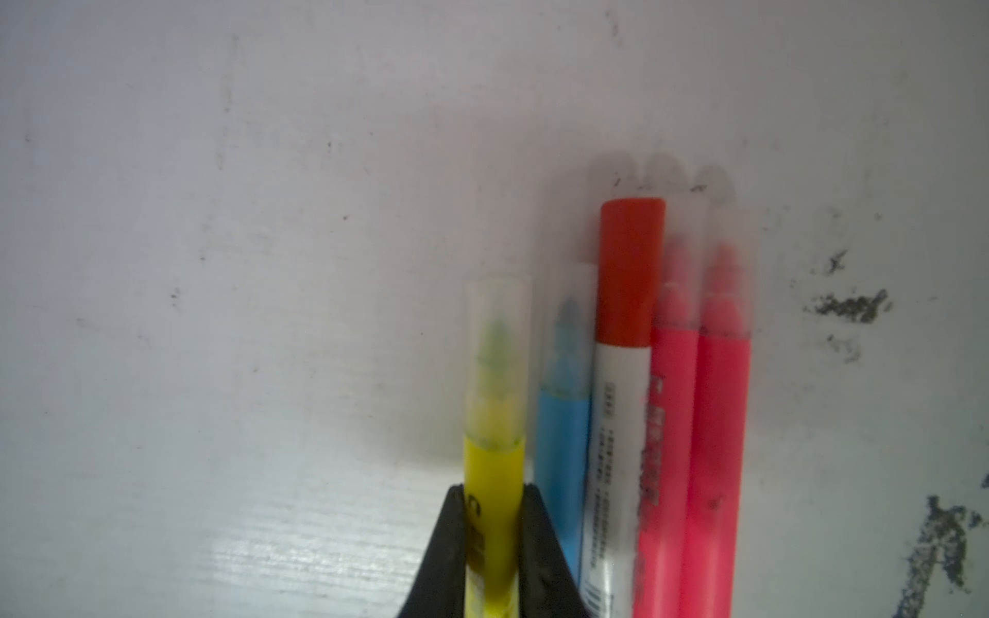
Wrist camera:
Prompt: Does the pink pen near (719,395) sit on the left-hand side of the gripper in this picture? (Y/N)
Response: N

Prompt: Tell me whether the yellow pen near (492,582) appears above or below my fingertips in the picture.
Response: In the picture, the yellow pen near (492,582) is below the fingertips.

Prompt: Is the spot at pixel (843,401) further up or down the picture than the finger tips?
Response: In the picture, the spot at pixel (843,401) appears further up.

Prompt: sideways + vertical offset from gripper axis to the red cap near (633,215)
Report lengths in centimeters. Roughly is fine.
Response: To center the red cap near (633,215) on the tool axis, the gripper moves 4 centimeters to the right and 7 centimeters up.

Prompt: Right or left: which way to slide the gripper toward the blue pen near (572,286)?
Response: Right!

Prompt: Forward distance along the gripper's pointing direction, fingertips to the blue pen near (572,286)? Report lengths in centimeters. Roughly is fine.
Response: 3 centimeters from the fingertips.

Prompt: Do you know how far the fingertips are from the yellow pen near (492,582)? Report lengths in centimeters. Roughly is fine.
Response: The fingertips are 2 centimeters from the yellow pen near (492,582).

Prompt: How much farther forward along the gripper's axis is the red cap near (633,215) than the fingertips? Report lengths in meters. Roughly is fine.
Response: I'd say 0.03 meters.

